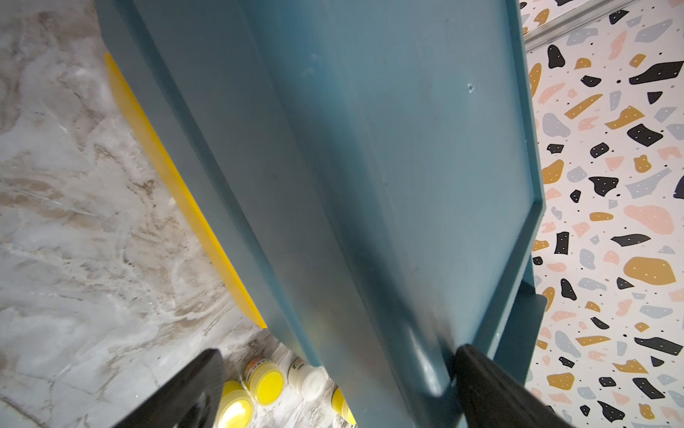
The camera is separated from point 111,100 by 19.6 centimetres.
The camera is separated from point 398,332 by 7.0 centimetres.
The camera is separated from point 384,277 by 6.4 centimetres.
The camera is separated from point 581,271 by 55.0 centimetres.
The camera is separated from point 419,222 by 7.9 centimetres.
The camera is separated from point 208,386 by 8.3 centimetres.
The Euclidean distance from point 419,222 to point 398,332 measures 3.3 centimetres.
Measured from the camera, point 407,350 is 7.1 centimetres away.
